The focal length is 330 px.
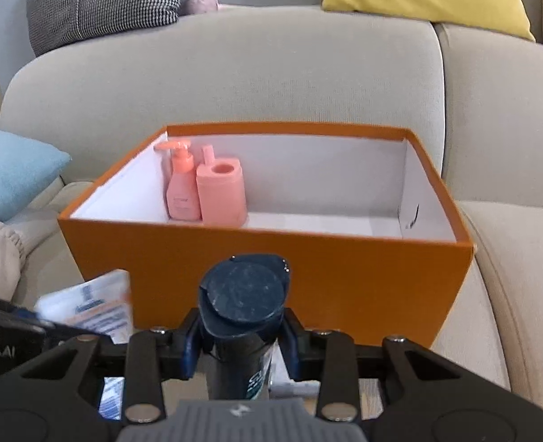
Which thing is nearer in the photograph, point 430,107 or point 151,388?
point 151,388

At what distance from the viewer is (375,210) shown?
42.0cm

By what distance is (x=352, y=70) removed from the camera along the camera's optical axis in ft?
1.58

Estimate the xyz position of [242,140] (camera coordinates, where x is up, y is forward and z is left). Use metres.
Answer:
(0.104, 0.417, 0.037)

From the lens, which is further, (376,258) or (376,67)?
(376,67)

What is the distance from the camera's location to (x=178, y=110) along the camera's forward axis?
51.0 centimetres

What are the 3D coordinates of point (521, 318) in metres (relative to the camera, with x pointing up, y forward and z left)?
(-0.108, 0.295, -0.297)

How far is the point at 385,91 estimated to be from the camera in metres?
0.47

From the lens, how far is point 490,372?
0.25 meters

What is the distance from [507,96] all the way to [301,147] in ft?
1.14

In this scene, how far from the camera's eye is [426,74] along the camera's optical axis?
440mm

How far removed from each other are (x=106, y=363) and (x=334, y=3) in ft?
1.88

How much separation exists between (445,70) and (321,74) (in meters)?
0.20

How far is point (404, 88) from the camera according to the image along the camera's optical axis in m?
0.46

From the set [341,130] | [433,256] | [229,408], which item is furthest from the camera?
[341,130]

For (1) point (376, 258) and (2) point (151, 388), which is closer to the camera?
(2) point (151, 388)

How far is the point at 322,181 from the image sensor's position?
422 mm

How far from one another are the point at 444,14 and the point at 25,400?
61.4 centimetres

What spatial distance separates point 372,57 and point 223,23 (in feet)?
0.82

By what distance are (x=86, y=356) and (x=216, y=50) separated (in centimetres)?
52.3

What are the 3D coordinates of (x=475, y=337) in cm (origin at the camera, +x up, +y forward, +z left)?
(-11.7, 28.3, -21.5)

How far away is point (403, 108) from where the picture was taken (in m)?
0.47

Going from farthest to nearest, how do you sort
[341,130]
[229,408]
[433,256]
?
[341,130] > [433,256] > [229,408]
